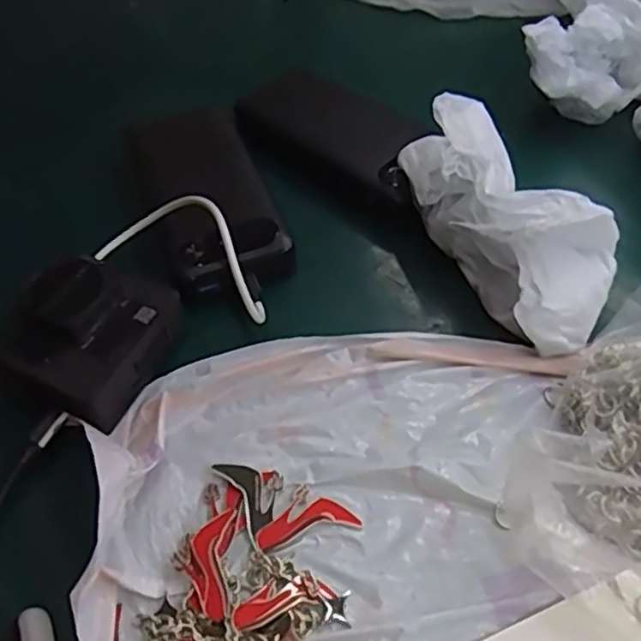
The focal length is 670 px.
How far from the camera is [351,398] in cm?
33.9

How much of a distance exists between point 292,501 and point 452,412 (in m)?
0.091

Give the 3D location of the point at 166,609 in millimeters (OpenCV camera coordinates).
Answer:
(-65, 122, 284)

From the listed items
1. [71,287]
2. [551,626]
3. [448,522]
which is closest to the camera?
[551,626]

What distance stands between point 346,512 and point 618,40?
34.8 centimetres

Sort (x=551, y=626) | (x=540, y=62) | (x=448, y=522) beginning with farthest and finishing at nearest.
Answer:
(x=540, y=62) → (x=448, y=522) → (x=551, y=626)

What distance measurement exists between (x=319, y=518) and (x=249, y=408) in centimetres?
6.9

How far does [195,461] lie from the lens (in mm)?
320

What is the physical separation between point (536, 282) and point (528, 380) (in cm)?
5.1

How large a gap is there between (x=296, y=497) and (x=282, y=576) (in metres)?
0.037

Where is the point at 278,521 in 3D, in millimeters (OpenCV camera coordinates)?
(-19, 90, 301)

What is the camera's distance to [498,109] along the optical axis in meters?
0.586

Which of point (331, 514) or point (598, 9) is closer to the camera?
point (331, 514)

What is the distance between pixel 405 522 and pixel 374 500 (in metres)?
0.017

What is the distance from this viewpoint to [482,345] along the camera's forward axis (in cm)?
35.2

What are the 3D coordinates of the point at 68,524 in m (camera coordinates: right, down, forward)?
(-0.121, 0.098, 0.324)

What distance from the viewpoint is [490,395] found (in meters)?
0.341

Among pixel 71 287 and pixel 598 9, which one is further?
pixel 598 9

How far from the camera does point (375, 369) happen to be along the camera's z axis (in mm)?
345

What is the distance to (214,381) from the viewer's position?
1.131 ft

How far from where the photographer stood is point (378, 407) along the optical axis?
0.335 metres

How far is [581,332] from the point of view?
34.0 cm

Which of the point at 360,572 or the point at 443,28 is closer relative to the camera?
the point at 360,572
